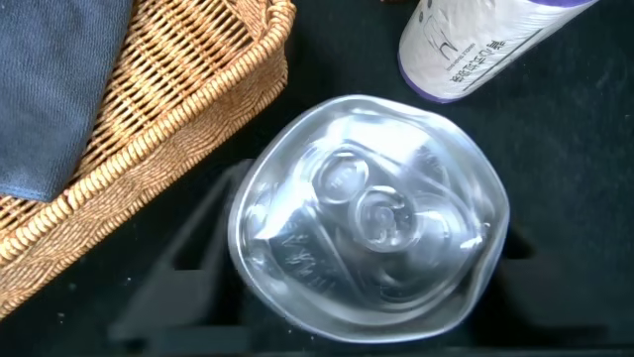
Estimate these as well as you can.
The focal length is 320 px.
Q: What's the distance to the spot at <146, 285> from the camera position?
A: 0.193 metres
Q: Seen from the camera, which is farther off, the spot at <134, 162> or the spot at <450, 291>?
A: the spot at <134, 162>
Q: distance camera the spot at <427, 322>
A: 0.064 metres
Q: The spot at <463, 113> or the dented can @ <367, 218>, which one's closer?
A: the dented can @ <367, 218>
